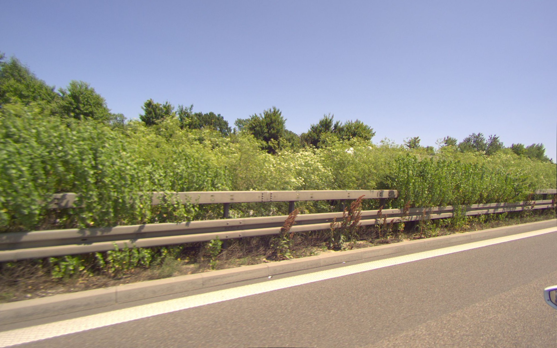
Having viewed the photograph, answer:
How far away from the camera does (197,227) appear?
169 inches

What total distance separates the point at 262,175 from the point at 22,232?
366 centimetres

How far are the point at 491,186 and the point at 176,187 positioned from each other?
30.4 feet

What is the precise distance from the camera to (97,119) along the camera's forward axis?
2540 centimetres

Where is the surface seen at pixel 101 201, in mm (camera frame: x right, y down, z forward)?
(-2283, 313, 3645)

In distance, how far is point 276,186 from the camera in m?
5.84

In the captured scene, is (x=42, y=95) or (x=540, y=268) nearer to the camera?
(x=540, y=268)

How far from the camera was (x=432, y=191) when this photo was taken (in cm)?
694

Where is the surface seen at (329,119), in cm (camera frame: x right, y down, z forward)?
(714, -794, 4139)

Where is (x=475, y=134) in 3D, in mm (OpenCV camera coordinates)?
(44655, -9125, 65612)

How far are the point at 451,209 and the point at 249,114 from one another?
1293 inches

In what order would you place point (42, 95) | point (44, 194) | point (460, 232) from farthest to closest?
point (42, 95) → point (460, 232) → point (44, 194)

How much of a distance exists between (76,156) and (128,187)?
2.59 ft

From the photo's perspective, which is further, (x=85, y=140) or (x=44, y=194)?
(x=85, y=140)

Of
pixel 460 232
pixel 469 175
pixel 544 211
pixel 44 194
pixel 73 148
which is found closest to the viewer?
pixel 44 194

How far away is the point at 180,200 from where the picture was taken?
4.17m

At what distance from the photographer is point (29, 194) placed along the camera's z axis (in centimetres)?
323

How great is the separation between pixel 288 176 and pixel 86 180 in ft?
12.3

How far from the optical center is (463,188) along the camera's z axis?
7.86m

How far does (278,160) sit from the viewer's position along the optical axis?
21.8 ft

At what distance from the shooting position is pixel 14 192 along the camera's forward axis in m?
3.22

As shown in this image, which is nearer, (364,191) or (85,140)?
(85,140)

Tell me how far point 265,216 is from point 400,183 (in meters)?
3.41
